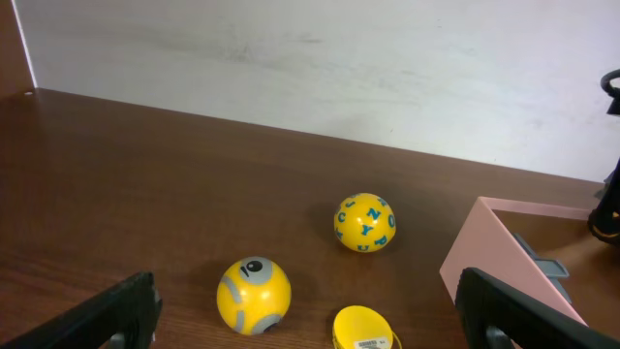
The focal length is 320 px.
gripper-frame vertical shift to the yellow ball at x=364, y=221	down 0.11 m
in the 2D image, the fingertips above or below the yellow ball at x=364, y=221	below
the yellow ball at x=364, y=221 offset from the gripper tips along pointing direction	0.20 m
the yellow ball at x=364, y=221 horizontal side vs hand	right
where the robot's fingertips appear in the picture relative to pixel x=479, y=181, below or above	below
